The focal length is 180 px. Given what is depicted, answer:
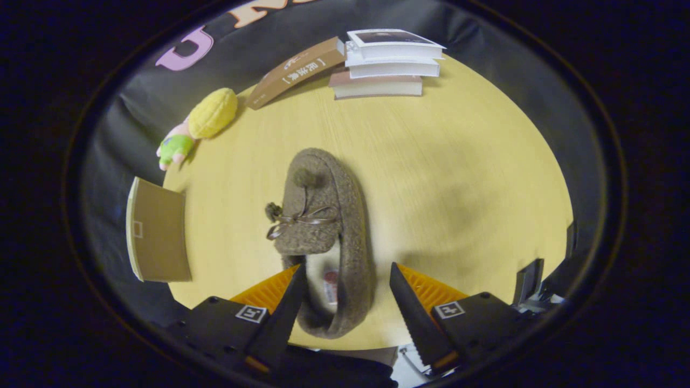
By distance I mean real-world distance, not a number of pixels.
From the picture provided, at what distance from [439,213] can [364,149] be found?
144 mm

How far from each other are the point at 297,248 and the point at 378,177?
14.4 cm

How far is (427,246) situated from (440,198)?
0.227 feet

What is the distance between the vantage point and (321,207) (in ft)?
0.52

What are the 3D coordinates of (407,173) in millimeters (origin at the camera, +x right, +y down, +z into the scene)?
(76, -41, 219)

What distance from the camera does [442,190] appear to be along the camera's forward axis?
0.659 feet

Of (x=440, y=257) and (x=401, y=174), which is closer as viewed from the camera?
(x=440, y=257)

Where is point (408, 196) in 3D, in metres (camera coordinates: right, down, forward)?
(0.073, -0.006, 0.209)

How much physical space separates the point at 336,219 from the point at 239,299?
0.11 m

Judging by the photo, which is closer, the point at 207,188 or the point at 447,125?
the point at 447,125

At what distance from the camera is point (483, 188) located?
0.614 feet

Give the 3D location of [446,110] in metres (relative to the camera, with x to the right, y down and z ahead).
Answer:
(0.169, -0.180, 0.236)

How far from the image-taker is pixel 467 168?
0.660 ft

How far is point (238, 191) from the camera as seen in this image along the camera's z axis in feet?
0.91

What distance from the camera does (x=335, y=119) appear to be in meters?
0.28

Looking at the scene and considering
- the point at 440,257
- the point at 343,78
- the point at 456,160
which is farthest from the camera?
the point at 343,78

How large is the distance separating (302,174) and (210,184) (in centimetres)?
30.8

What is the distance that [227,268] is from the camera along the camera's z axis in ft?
0.76

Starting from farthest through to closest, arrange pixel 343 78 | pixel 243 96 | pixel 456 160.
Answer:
pixel 243 96 → pixel 343 78 → pixel 456 160

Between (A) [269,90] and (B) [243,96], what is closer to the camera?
(A) [269,90]

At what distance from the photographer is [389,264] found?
0.18 m

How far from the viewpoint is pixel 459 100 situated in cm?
23.6

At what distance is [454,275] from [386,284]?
80 mm
